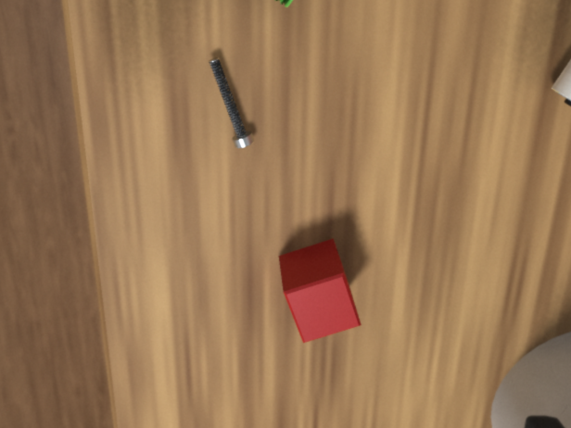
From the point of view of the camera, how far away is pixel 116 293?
0.666 feet

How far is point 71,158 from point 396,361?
3.262 feet

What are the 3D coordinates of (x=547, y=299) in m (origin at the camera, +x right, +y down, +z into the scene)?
(0.083, 0.027, 0.215)

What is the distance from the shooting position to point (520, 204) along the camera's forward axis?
0.20m

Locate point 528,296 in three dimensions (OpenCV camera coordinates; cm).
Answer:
(7.7, 2.6, 21.4)

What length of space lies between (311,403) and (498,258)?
78 millimetres

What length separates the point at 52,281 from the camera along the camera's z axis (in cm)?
121.9

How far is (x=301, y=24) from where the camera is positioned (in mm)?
173

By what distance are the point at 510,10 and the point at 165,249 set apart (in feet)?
0.38

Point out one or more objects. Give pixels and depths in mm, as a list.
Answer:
- bolt (231, 107): 177 mm
- block (318, 291): 182 mm

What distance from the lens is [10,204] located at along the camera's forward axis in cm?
114.9

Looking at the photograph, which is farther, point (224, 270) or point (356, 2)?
point (224, 270)

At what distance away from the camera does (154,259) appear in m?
0.20

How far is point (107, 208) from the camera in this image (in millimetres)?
191

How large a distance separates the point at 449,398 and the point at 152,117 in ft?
0.45

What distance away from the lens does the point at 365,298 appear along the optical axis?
0.690ft
